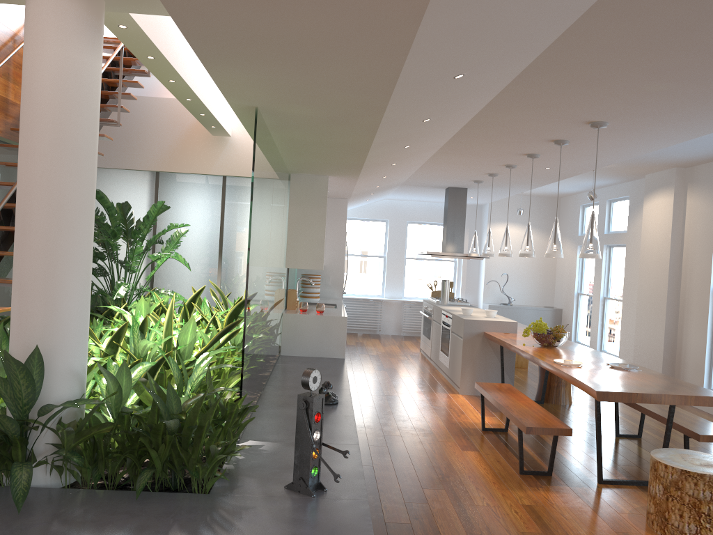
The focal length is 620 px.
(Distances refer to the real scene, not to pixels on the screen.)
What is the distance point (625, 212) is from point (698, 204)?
1.87 m

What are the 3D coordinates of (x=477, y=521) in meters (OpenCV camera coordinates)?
(0.68, 1.43, 3.49)

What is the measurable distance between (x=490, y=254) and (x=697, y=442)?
9.61 feet

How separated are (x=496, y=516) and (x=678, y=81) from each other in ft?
8.73

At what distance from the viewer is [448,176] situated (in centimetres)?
785

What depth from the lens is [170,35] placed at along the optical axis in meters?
4.21

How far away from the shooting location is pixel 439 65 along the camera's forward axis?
9.07ft

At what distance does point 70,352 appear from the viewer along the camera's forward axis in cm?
278

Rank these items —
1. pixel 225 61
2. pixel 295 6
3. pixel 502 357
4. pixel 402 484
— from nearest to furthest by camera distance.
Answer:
pixel 295 6 → pixel 225 61 → pixel 402 484 → pixel 502 357

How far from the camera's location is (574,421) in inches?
231

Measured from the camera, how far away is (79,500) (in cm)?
258

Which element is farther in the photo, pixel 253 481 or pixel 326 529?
pixel 253 481

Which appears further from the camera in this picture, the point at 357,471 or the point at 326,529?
the point at 357,471

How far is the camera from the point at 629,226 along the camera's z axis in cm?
854

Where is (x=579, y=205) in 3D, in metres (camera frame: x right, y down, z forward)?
(3.73, -1.03, 10.31)

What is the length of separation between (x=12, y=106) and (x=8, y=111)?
3.4 inches

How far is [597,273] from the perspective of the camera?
9493 millimetres

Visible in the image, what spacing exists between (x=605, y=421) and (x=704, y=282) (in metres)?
2.10

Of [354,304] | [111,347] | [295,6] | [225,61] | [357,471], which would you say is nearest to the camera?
[295,6]

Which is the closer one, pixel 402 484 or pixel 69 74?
pixel 69 74

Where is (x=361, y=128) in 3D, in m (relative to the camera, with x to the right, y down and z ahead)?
(0.03, -0.88, 3.93)

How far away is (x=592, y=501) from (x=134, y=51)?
413cm

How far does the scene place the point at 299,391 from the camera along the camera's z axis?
15.8 feet
